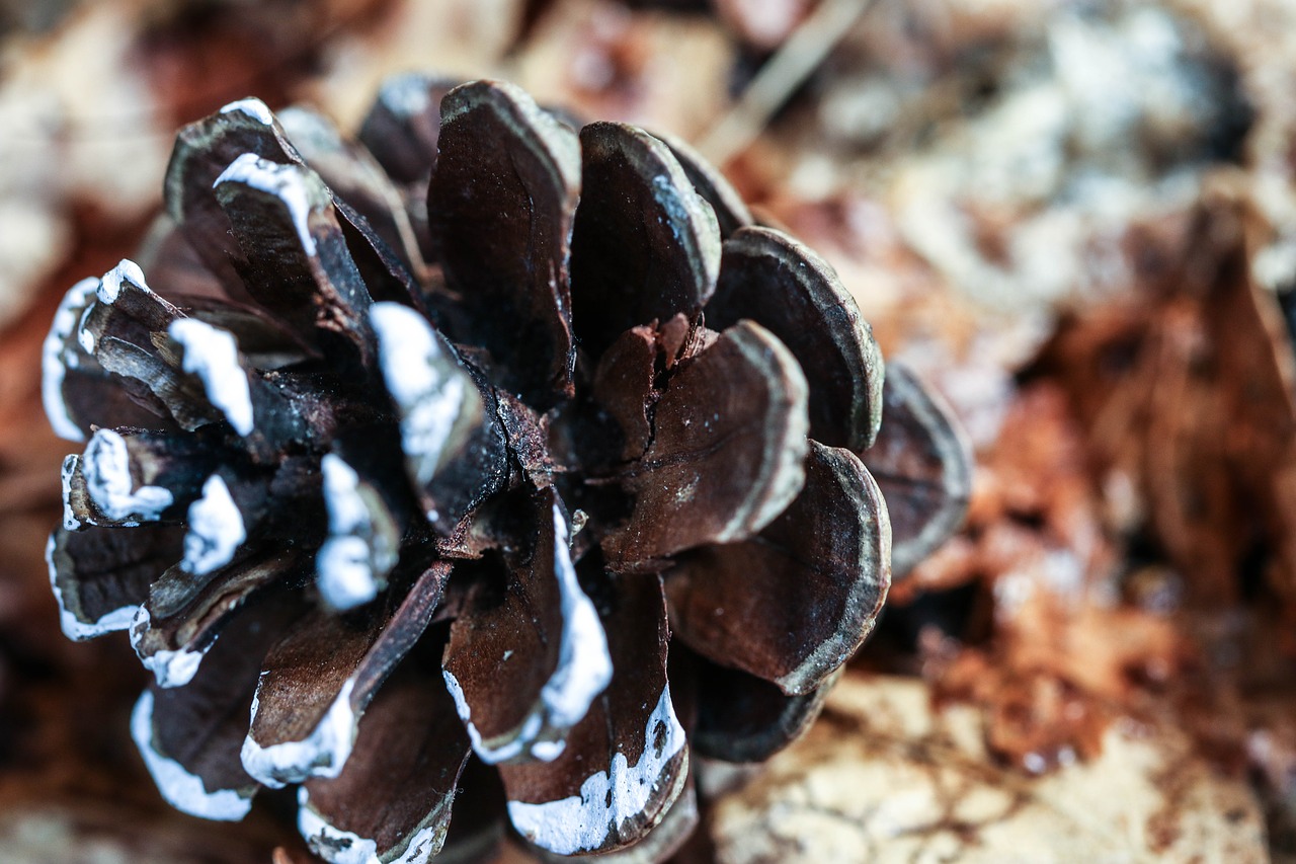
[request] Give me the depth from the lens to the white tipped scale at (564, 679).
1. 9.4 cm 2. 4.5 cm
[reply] 1. 9.4 cm
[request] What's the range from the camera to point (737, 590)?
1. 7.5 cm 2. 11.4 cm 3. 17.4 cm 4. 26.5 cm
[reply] 2. 11.4 cm
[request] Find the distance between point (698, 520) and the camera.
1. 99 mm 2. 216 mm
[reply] 1. 99 mm
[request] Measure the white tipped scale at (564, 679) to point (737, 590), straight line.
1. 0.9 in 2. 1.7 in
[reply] 1. 0.9 in
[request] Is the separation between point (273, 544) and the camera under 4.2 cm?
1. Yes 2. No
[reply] 2. No
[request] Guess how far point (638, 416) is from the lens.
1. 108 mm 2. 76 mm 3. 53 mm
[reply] 1. 108 mm
